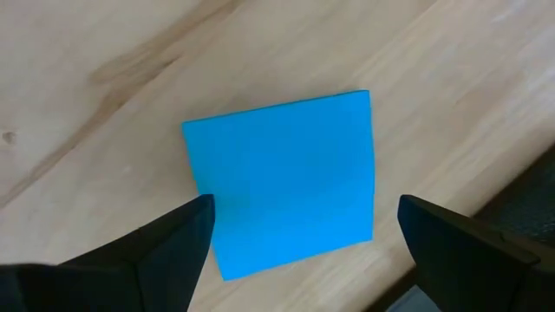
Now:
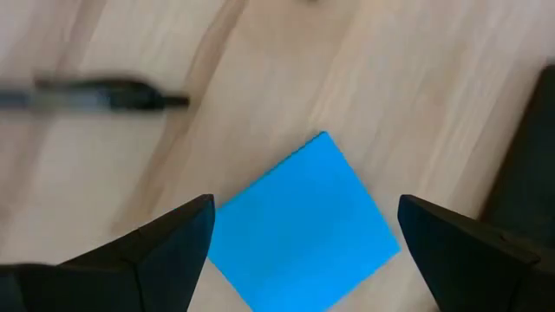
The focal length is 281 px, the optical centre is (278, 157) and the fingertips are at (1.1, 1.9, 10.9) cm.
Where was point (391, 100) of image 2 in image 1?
[433, 96]
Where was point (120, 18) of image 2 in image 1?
out of view
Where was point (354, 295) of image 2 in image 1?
[307, 263]
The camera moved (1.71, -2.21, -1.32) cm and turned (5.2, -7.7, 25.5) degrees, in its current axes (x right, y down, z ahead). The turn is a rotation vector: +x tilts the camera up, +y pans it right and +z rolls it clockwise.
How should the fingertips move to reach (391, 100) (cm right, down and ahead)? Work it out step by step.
In image 1: (433, 96)
Lens distortion: small
With the camera's turn undone = (433, 96) rotated by (-5.2, 7.7, -25.5) degrees = (441, 46)
Shift in y = 46 - 100 = -54 px
Pixels from centre = 46 - 157 = -111 px
Depth = (focal length × move down - pixels from centre × move ahead) / shift = (281 × (-2.21) - (-111) × (-1.32)) / (-54) = (-621.01 - 146.52) / (-54) = -767.53 / (-54) = 14.2 cm
Right of the camera = (x - centre x) × depth / focal length = (391 - 278) × 14.2 / 281 = 5.7 cm
Down from the camera = (y - centre y) × depth / focal length = (100 - 157) × 14.2 / 281 = -2.9 cm
Offset = (right, down, depth) - fingertips = (5.7, -2.9, 14.2) - (1.1, 1.9, 10.9) = (4.6, -4.8, 3.3) cm
Between the fingers? no
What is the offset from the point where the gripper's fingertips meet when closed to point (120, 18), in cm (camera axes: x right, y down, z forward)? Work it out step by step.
In image 1: out of view, so can't triangulate
Estimated depth ≈ 10.8 cm
Right of the camera = (x - centre x) × depth / focal length = (120 - 278) × 10.8 / 281 = -6.1 cm
Down from the camera = (y - centre y) × depth / focal length = (18 - 157) × 10.8 / 281 = -5.3 cm
Offset = (right, down, depth) - fingertips = (-6.1, -5.3, 10.8) - (1.1, 1.9, 10.9) = (-7.2, -7.2, -0.1) cm
Between the fingers? no
